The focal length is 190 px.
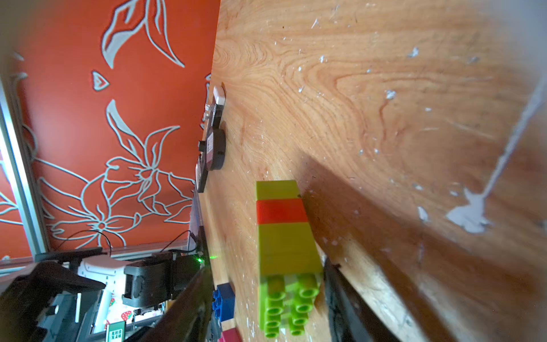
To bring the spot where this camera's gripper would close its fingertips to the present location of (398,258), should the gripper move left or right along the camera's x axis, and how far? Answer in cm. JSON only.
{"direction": "right", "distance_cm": 6.0}

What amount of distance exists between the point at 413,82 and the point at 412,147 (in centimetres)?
2.8

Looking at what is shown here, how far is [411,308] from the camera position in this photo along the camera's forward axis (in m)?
0.084

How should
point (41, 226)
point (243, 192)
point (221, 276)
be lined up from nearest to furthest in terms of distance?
1. point (243, 192)
2. point (221, 276)
3. point (41, 226)

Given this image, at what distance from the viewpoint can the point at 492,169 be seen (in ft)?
0.216

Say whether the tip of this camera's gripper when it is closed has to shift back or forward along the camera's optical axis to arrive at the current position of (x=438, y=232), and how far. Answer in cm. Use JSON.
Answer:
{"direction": "back", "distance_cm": 1.8}

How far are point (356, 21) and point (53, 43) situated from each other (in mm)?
622

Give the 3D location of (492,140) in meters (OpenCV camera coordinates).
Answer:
(0.077, -0.009, 0.066)

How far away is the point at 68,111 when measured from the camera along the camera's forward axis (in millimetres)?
470

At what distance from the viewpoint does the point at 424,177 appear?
0.083 m

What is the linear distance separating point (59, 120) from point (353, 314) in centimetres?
69.6

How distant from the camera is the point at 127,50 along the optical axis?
1.524 ft

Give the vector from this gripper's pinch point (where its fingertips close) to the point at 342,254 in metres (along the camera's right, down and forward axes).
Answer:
(0.045, -0.001, 0.022)

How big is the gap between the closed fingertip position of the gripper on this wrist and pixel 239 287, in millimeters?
193

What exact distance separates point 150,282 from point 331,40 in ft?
1.497

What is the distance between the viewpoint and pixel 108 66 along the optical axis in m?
0.464

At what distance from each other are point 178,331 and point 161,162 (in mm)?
622

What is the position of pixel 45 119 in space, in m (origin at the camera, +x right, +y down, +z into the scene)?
(-0.538, -0.106, 0.462)

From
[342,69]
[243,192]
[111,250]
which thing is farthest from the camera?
[111,250]

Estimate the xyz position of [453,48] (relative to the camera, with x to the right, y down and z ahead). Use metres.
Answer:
(0.075, -0.044, 0.077)

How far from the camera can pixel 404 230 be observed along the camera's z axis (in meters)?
0.088

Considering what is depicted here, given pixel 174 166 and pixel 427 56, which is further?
pixel 174 166

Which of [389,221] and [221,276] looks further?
[221,276]

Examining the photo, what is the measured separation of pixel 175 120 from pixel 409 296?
0.613 m

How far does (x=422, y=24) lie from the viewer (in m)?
0.087

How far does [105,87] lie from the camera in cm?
47.7
